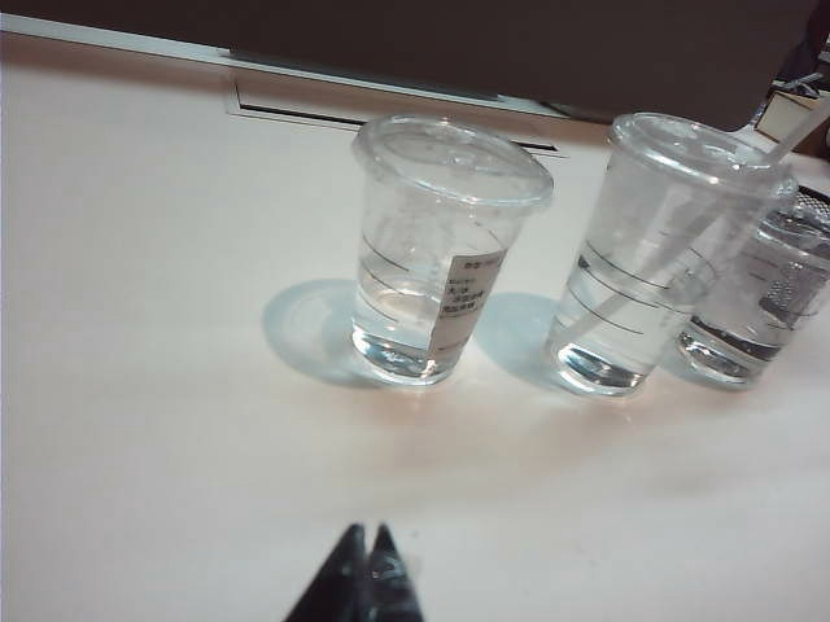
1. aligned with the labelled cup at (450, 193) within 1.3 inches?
yes
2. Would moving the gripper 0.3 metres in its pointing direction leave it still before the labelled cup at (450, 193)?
no
